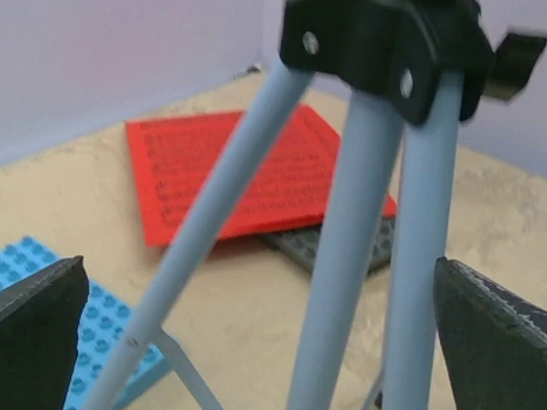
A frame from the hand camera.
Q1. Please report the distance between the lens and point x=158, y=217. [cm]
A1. It's about 53.9 centimetres away.

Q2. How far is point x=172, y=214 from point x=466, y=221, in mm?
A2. They're about 302 millimetres apart.

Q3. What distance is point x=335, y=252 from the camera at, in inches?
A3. Its depth is about 7.5 inches.

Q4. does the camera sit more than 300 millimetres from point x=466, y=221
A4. yes

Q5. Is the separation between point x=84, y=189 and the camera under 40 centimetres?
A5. no

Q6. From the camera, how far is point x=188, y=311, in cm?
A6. Roughly 48.7 centimetres.

